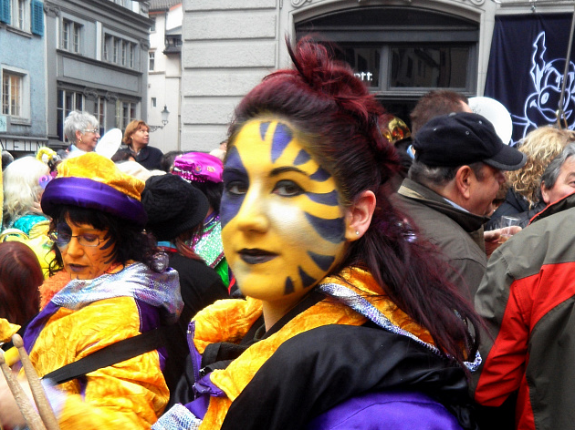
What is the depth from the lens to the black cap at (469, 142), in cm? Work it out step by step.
Edges: (413, 147), (526, 156)
Physical size parallel to the image plane ≈ 25.7 cm
Size in pixels = sqrt((526 - 413)^2 + (156 - 147)^2) = 113 px
Focal length ≈ 650 px
Distance from the camera = focal length * physical size / size in pixels = 650 * 25.7 / 113 = 147.8 cm
